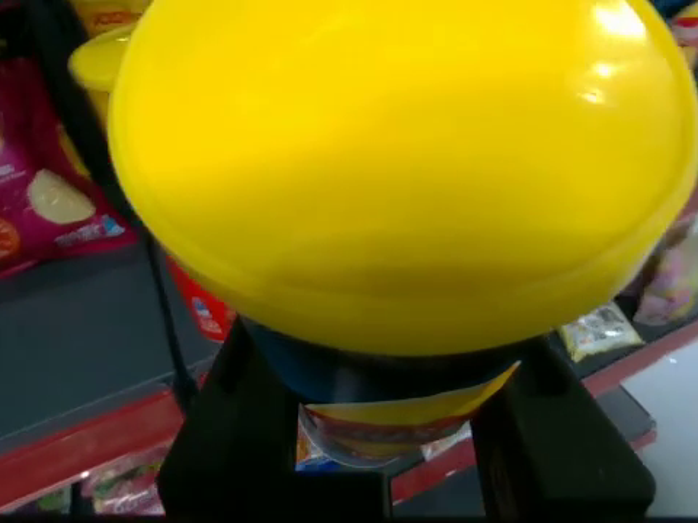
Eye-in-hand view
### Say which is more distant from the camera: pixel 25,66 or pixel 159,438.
Pixel 25,66.

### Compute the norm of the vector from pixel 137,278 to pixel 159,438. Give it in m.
~0.147 metres.

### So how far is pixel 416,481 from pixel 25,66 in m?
~0.692 metres.

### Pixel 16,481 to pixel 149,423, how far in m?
~0.093 metres.

